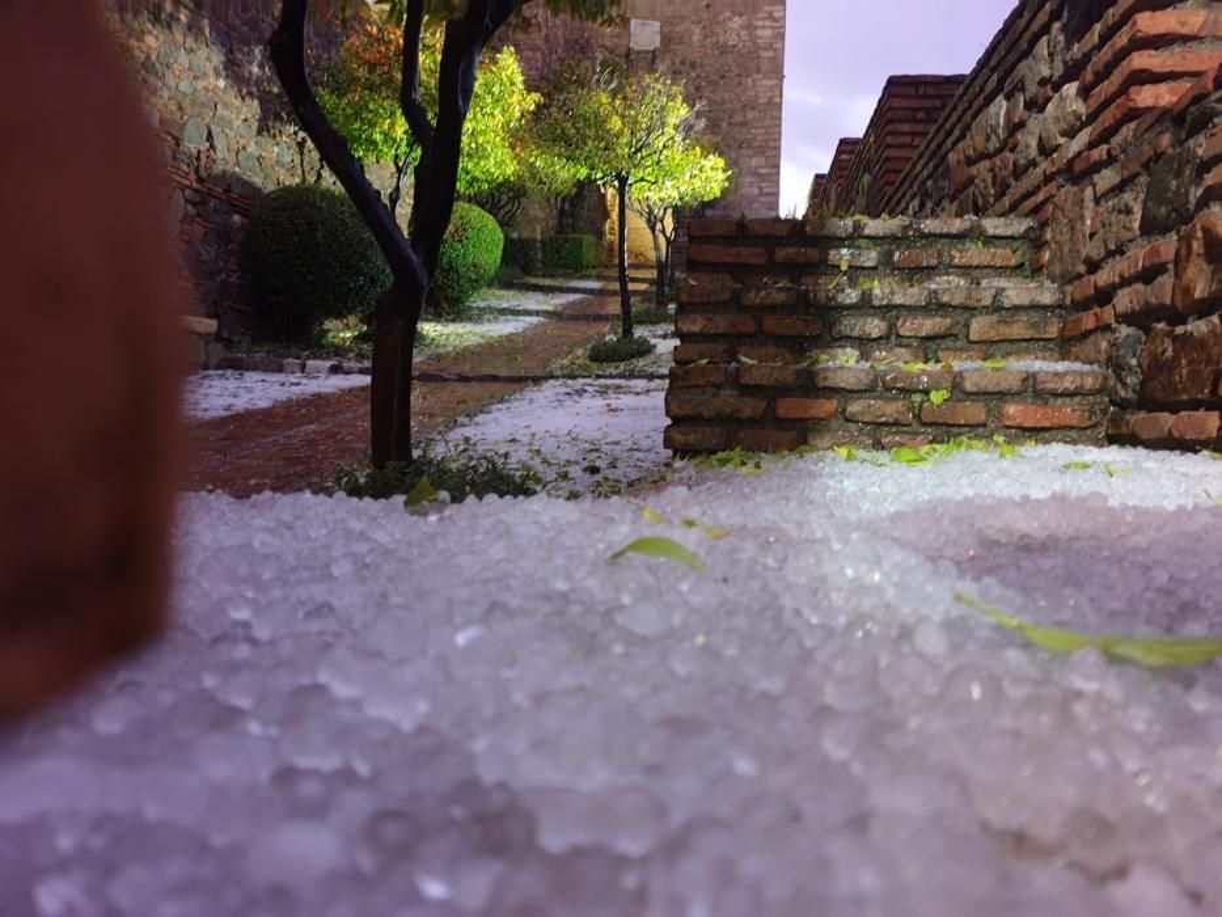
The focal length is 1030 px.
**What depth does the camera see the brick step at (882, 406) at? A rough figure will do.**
7 ft

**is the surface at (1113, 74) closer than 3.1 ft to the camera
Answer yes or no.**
No

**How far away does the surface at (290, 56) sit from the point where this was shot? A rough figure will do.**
7 ft

